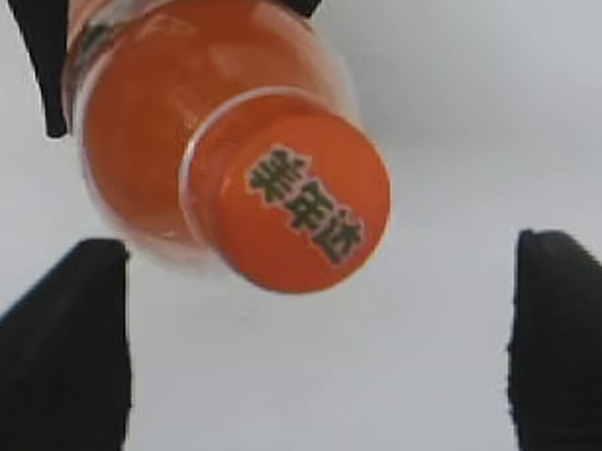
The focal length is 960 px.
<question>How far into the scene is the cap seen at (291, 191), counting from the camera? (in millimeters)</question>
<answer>about 149mm</answer>
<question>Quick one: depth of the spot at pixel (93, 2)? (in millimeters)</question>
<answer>about 299mm</answer>
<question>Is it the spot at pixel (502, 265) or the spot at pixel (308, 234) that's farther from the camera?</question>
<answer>the spot at pixel (502, 265)</answer>
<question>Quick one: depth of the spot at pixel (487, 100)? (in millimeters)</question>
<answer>about 410mm</answer>
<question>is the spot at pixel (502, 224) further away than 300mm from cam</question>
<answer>yes</answer>
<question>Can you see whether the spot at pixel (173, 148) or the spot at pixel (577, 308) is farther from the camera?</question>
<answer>the spot at pixel (173, 148)</answer>
